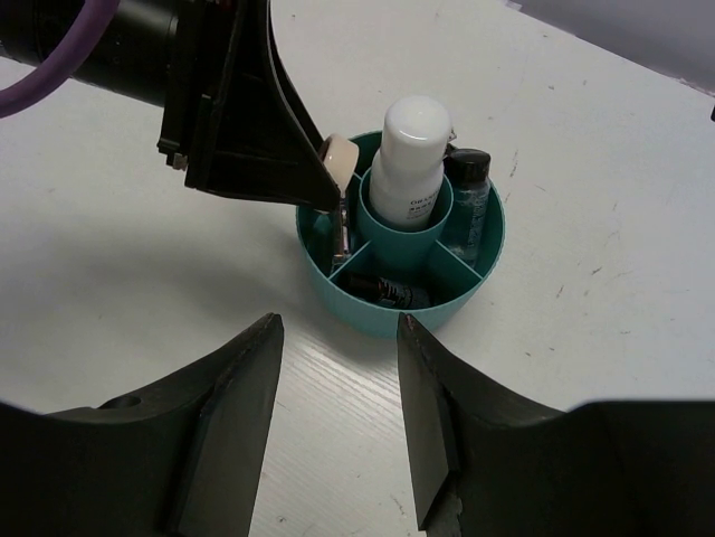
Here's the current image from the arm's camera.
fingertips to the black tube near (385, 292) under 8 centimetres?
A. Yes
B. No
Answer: B
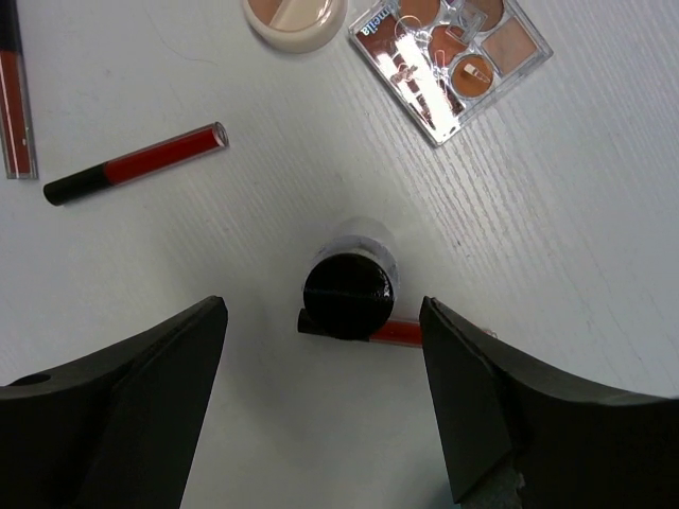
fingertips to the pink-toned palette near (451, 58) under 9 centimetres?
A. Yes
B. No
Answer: B
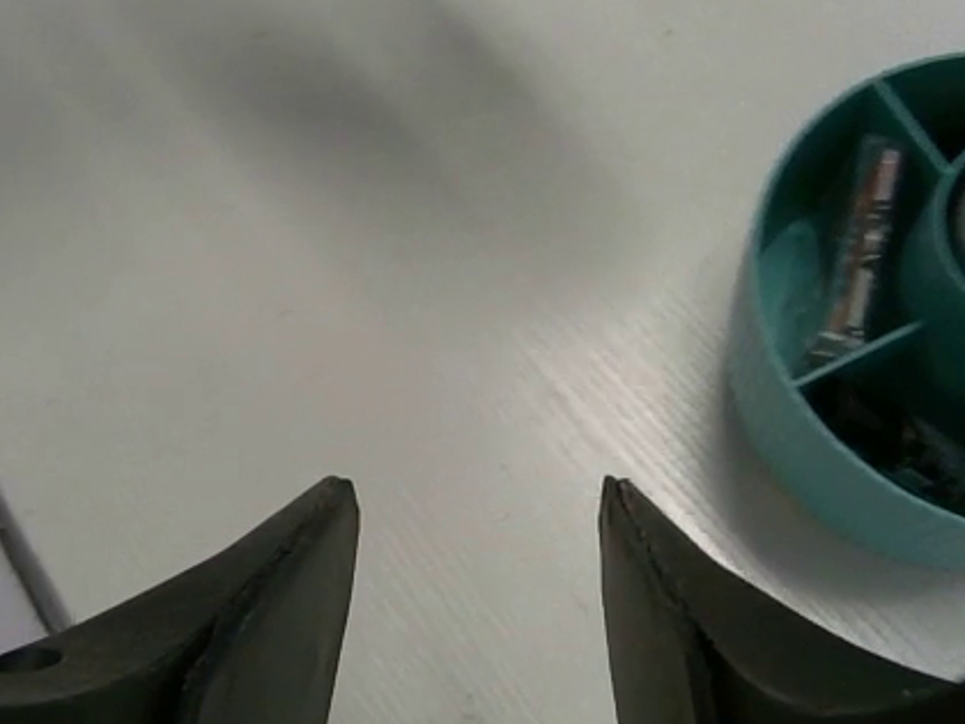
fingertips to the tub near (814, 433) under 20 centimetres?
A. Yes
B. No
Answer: A
